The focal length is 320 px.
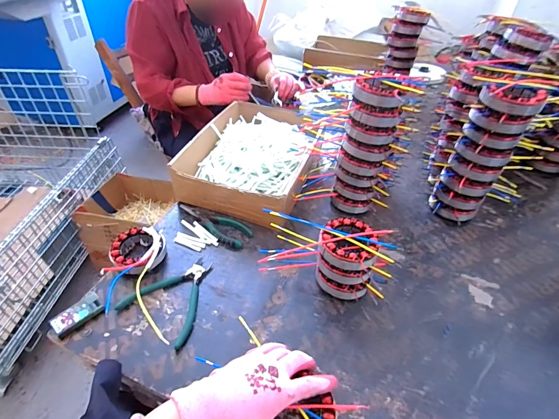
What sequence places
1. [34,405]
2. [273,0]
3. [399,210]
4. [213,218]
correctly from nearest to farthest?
[213,218] < [399,210] < [34,405] < [273,0]

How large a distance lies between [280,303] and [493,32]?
2.509 ft

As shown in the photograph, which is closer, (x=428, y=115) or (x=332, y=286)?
(x=332, y=286)

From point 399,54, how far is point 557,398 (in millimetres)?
936

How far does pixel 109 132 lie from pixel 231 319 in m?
1.909

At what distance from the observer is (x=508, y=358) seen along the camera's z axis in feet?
1.517

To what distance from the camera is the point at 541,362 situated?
0.467 metres

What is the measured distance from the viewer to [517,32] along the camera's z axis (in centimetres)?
67.7

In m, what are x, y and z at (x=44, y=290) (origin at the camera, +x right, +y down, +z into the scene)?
(-0.716, 0.246, 0.944)

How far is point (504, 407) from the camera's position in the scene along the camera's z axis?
41.5 centimetres

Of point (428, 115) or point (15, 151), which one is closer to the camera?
point (428, 115)

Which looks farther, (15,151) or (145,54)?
(15,151)

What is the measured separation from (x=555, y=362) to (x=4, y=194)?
1806 millimetres

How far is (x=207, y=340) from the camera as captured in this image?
1.482 feet

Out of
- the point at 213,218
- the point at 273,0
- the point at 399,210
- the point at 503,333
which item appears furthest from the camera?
the point at 273,0

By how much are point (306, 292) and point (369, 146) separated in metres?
0.269

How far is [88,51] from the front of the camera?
1670 millimetres

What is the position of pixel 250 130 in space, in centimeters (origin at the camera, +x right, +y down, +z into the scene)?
(-7.1, -18.6, 75.2)

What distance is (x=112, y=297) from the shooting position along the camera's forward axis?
48.2 centimetres

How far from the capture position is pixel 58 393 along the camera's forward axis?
0.900 m

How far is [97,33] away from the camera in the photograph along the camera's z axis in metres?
1.693

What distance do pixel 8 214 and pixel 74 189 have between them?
1.441ft

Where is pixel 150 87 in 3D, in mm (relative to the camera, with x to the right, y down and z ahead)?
(-387, -363, 944)
